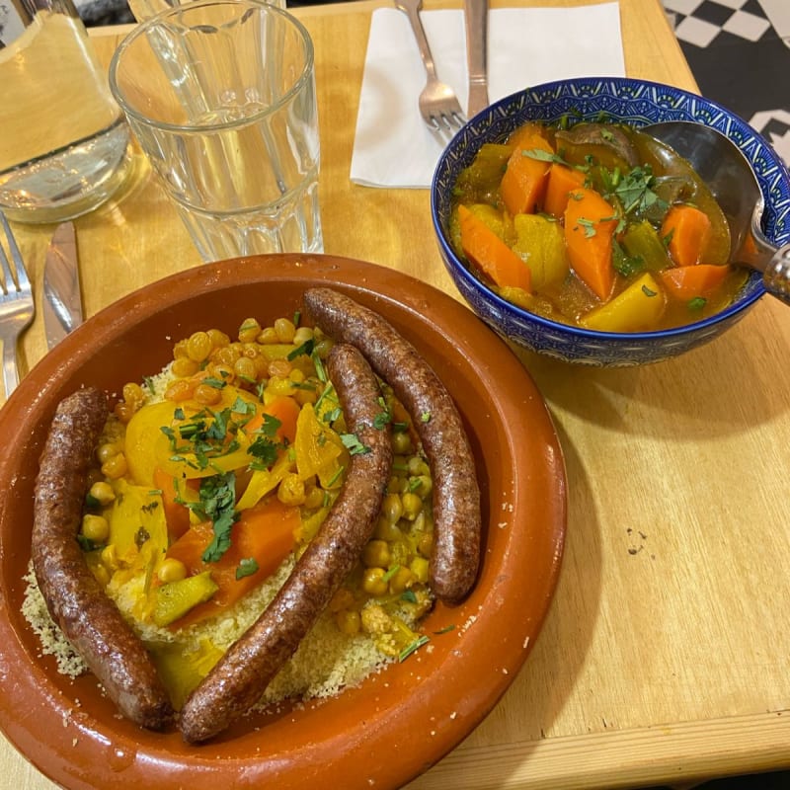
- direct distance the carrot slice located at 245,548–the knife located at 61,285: 208mm
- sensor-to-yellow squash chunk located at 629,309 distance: 477mm
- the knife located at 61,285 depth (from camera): 579mm
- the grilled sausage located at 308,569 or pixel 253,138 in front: The grilled sausage located at 308,569
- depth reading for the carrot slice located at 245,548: 459mm
